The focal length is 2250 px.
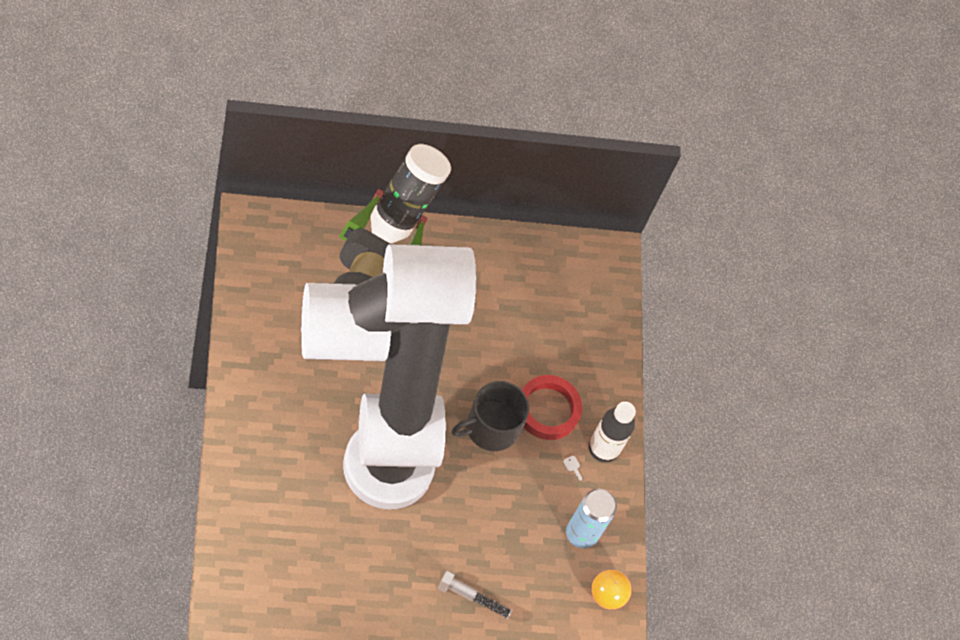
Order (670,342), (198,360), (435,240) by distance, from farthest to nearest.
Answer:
(670,342) > (198,360) > (435,240)

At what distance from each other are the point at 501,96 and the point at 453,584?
1691 mm

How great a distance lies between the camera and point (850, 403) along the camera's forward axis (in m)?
4.713

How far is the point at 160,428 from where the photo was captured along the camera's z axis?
4.428 m

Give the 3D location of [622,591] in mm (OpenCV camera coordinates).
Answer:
(219, 417, 3463)

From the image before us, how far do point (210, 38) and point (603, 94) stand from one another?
0.861 m

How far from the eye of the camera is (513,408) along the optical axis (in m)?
3.605

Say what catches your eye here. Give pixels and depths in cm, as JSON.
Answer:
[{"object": "bolt", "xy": [471, 594], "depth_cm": 344.9}, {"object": "mug", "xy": [495, 416], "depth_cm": 360.5}]

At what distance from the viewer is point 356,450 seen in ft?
11.504

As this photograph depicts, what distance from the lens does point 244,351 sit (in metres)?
3.583

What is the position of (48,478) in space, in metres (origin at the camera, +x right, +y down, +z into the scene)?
(-0.832, 0.306, 4.345)

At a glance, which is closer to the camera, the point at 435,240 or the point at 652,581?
the point at 435,240

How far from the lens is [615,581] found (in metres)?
3.465

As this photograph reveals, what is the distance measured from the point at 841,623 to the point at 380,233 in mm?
1522

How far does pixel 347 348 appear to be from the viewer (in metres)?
3.206

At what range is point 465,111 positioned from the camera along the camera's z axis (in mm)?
4855

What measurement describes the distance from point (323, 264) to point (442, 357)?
18.84 inches

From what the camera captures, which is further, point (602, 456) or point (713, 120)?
point (713, 120)
